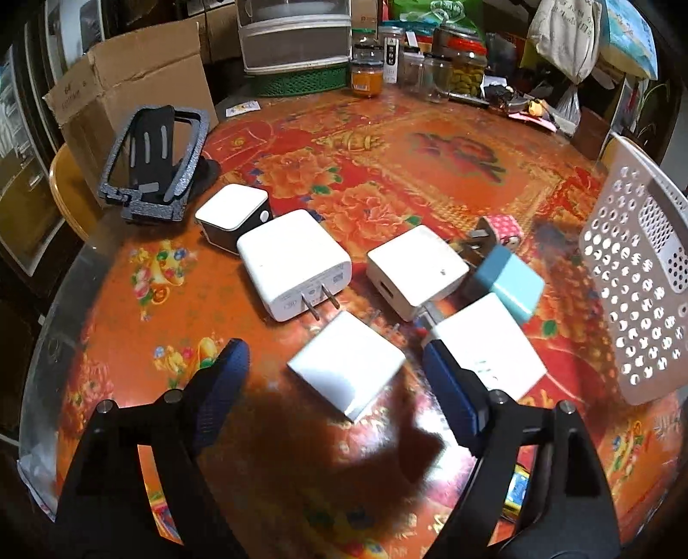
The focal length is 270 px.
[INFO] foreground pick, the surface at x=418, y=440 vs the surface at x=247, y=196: The surface at x=418, y=440
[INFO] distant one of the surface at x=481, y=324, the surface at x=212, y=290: The surface at x=212, y=290
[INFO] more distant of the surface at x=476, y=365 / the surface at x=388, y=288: The surface at x=388, y=288
